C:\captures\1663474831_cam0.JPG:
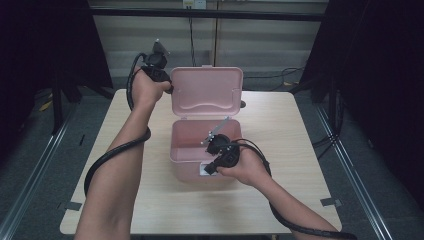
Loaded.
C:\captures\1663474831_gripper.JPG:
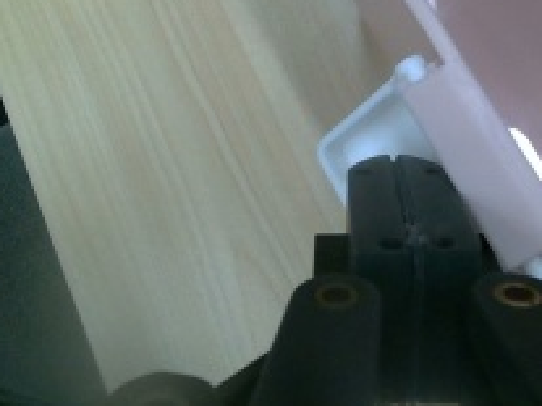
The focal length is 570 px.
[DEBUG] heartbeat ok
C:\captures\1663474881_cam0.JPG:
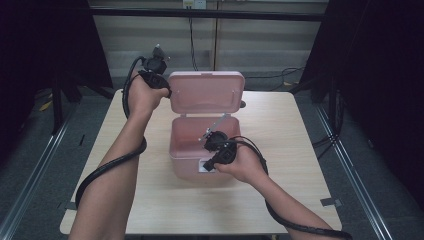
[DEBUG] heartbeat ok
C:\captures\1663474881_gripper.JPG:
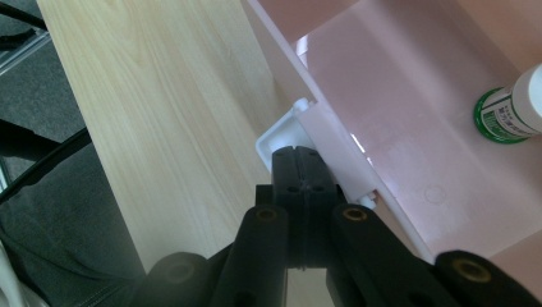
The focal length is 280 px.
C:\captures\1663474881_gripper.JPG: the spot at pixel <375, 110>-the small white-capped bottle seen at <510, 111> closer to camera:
The small white-capped bottle seen at <510, 111>
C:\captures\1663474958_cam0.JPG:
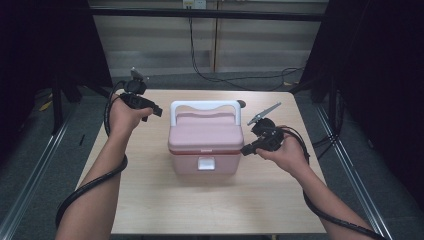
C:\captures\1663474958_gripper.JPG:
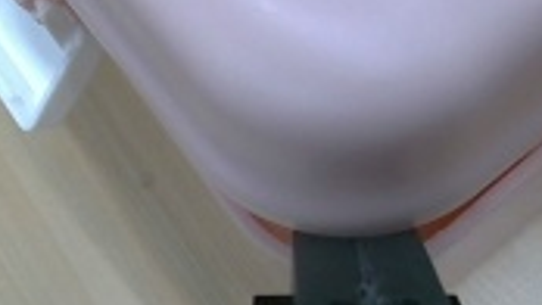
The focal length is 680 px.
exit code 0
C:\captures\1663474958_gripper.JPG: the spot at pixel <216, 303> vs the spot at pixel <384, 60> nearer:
The spot at pixel <384, 60>
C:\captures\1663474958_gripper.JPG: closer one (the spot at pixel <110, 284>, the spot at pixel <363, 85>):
The spot at pixel <363, 85>
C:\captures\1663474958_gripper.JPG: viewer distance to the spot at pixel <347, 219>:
9 cm
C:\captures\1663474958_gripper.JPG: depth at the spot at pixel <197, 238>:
25 cm
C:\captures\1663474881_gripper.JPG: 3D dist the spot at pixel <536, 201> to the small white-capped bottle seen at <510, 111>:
7 cm
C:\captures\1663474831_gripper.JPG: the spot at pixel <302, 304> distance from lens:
7 cm
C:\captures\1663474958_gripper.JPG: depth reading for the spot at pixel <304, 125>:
8 cm
